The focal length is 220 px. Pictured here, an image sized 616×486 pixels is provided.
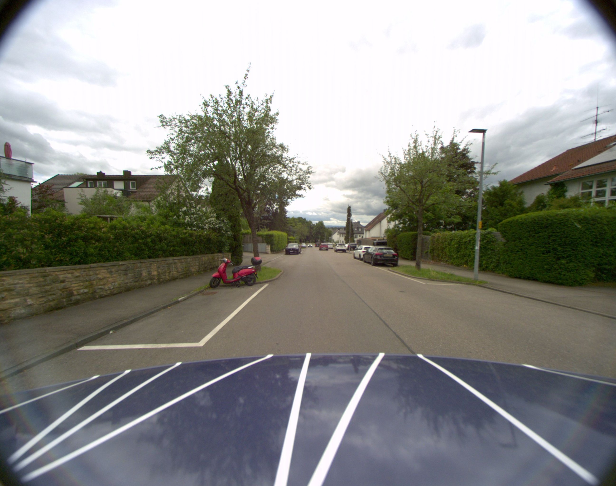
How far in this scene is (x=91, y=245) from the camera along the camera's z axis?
19.0ft

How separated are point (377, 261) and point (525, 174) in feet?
62.3

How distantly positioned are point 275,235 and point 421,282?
23.3 m

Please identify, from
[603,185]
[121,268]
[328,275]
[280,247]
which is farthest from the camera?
[280,247]

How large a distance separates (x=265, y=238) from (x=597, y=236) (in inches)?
1088

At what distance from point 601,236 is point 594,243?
0.25 meters

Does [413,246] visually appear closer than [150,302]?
No

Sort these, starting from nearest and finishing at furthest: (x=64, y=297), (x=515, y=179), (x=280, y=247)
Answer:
(x=64, y=297), (x=515, y=179), (x=280, y=247)

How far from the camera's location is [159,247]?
826 centimetres

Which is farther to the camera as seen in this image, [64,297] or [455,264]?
[455,264]

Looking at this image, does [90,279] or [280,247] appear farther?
[280,247]

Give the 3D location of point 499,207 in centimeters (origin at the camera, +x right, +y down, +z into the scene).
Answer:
(1576, -318, 1795)

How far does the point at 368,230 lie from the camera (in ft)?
195

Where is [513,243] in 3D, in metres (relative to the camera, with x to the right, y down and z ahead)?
(8.69, -0.10, 9.21)

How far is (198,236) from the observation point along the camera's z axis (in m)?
11.1

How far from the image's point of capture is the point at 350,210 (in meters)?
65.1

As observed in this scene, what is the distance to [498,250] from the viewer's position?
10.8 meters

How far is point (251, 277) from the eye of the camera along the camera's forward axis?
8.28m

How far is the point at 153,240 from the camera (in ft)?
25.9

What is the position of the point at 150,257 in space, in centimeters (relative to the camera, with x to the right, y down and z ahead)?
(-585, 45, 799)

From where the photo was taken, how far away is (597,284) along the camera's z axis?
7.62 metres

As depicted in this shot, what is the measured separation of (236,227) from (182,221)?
132 inches

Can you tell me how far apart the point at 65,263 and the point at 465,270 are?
17.2 metres
